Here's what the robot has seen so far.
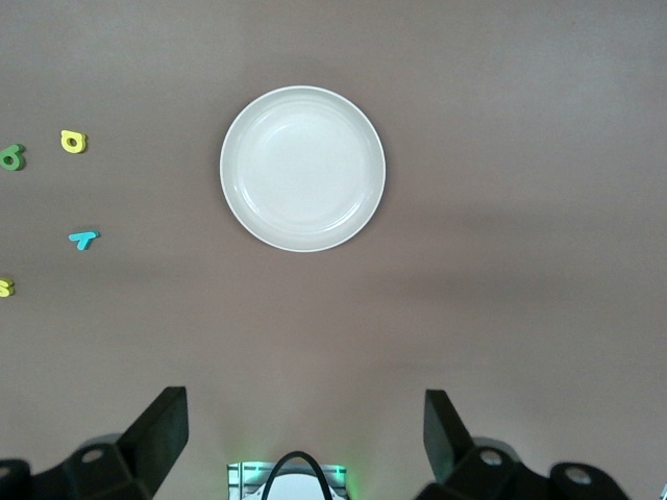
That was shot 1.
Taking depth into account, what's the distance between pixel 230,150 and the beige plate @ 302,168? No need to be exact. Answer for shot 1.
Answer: 9 cm
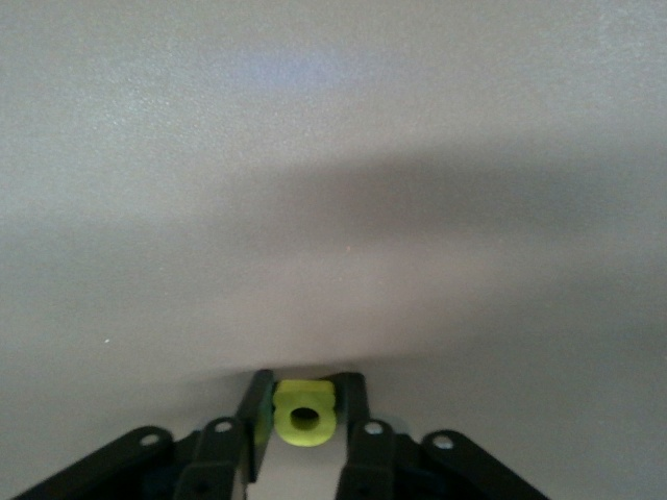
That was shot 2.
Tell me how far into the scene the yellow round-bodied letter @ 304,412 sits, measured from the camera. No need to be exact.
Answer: 16 cm
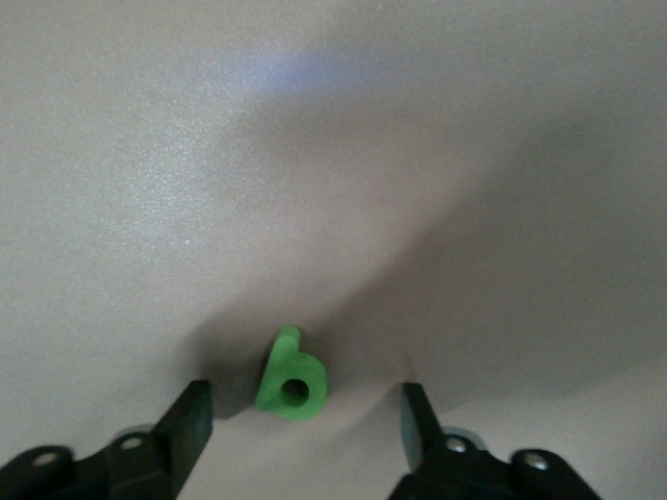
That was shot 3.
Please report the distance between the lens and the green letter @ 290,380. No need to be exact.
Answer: 15 cm
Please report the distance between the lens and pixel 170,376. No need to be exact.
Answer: 15 cm
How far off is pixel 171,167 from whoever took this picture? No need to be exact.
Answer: 13 cm
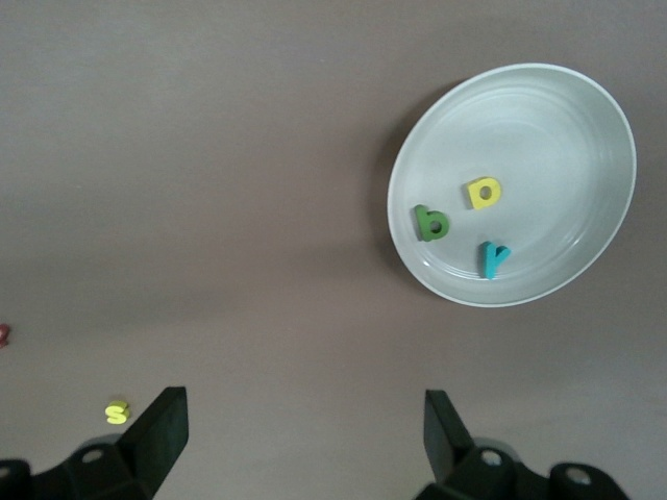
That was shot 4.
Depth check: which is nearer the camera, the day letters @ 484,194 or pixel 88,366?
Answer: the day letters @ 484,194
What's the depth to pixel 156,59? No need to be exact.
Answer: 30 cm
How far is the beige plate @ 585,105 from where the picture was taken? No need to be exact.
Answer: 30 cm
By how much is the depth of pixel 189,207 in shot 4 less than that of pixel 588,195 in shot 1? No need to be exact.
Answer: 19 cm
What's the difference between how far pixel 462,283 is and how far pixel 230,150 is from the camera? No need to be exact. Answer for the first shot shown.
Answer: 9 cm
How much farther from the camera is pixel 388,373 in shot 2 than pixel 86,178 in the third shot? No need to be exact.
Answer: 2 cm
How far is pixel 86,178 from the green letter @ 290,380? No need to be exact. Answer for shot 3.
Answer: 10 cm
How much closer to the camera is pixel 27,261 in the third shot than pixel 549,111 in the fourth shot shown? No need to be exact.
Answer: 17 cm
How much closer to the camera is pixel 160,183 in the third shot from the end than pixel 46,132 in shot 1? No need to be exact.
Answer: 34 cm
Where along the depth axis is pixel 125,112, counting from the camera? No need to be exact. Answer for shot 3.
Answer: 13 cm
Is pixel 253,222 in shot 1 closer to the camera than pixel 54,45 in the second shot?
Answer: no
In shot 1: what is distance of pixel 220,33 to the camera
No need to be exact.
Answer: 45 cm
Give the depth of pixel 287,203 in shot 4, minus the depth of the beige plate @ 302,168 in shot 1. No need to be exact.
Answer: -16 cm
